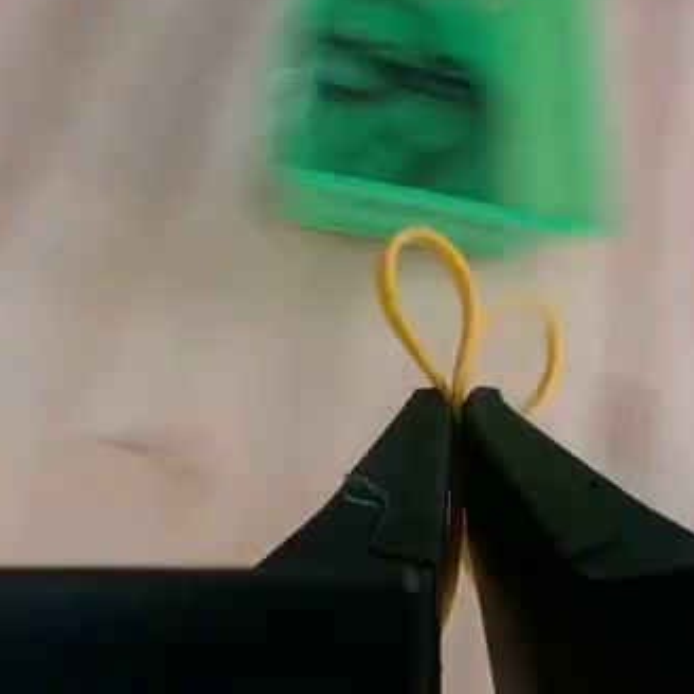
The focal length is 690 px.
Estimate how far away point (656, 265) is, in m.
0.302
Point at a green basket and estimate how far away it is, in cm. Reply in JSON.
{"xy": [475, 163], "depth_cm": 28.6}
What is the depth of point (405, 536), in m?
0.063
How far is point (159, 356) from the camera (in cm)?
22.5
